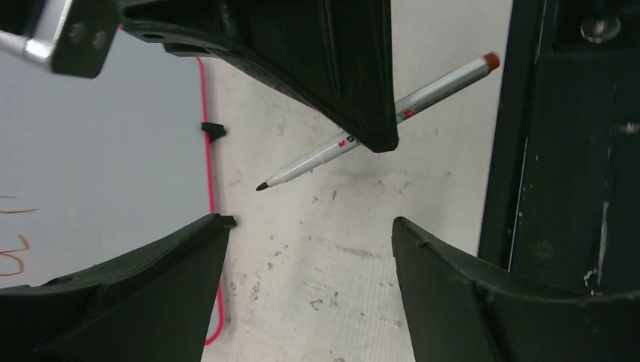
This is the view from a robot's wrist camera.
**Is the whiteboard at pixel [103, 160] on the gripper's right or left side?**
left

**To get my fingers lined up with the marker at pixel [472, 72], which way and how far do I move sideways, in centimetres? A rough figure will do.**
right by 8 cm

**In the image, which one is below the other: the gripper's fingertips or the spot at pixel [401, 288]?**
the spot at pixel [401, 288]

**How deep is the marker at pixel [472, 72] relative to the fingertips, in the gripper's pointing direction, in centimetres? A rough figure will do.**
6 cm

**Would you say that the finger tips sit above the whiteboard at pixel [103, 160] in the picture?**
no

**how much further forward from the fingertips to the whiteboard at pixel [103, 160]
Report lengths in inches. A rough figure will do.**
7 in

